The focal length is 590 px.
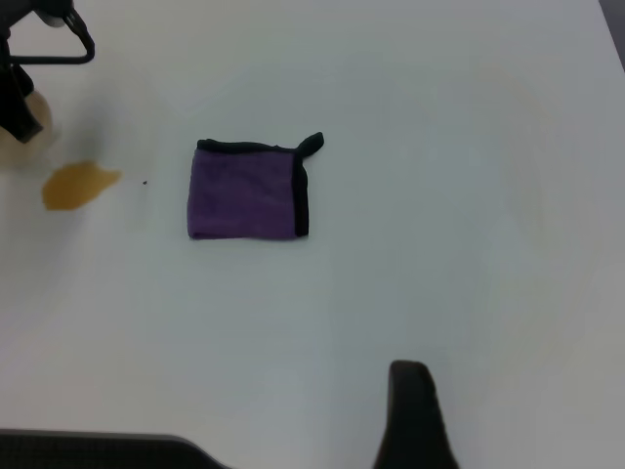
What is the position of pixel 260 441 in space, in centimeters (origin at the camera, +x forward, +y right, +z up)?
(45.7, -3.6, -15.4)

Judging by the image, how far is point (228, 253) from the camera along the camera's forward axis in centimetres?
54.6

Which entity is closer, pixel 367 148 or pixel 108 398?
pixel 108 398

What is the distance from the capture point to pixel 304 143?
61.4 centimetres

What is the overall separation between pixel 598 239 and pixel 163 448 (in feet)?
1.381

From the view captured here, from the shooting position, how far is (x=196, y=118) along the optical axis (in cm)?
63.6

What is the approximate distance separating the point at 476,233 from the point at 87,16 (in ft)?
1.722

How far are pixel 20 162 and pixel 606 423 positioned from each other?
58.2 centimetres

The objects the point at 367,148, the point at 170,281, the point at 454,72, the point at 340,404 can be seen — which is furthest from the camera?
the point at 454,72

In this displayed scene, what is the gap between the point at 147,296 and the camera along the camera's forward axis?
523mm

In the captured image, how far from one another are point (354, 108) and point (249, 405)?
337mm

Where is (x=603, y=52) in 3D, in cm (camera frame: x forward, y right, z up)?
(68.9, 34.0, 21.6)

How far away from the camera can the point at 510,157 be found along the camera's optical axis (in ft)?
1.988

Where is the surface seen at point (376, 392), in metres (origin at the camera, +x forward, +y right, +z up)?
(0.477, 0.055, -0.122)

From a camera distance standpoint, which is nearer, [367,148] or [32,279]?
[32,279]

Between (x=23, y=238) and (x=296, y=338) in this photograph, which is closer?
(x=296, y=338)

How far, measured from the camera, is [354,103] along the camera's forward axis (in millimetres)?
648

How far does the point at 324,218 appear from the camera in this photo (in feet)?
1.859

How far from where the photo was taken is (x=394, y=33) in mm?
708

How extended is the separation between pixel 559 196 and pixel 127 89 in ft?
1.527

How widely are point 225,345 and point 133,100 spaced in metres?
0.308

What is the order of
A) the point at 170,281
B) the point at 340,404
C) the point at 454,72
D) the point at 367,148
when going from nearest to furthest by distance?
the point at 340,404 < the point at 170,281 < the point at 367,148 < the point at 454,72

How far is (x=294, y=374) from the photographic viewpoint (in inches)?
19.07
